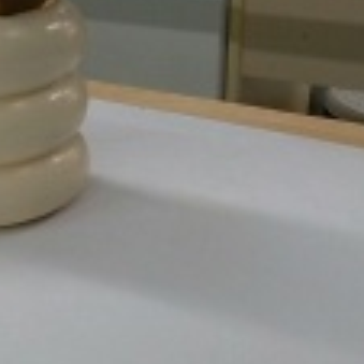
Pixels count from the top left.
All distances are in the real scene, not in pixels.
Prompt: Judging from the image, how far is the spot at [236, 185] from the spot at [178, 224]?
Response: approximately 0.055 m

Prompt: What is the direct line distance between the spot at [91, 133] and the spot at [152, 275]?
Response: approximately 0.172 m

Prompt: The spot at [349, 53] is less than 0.7 m from camera, true?
Response: no

Prompt: From this vantage point, how far off is the spot at [301, 165]?
Response: approximately 0.406 m

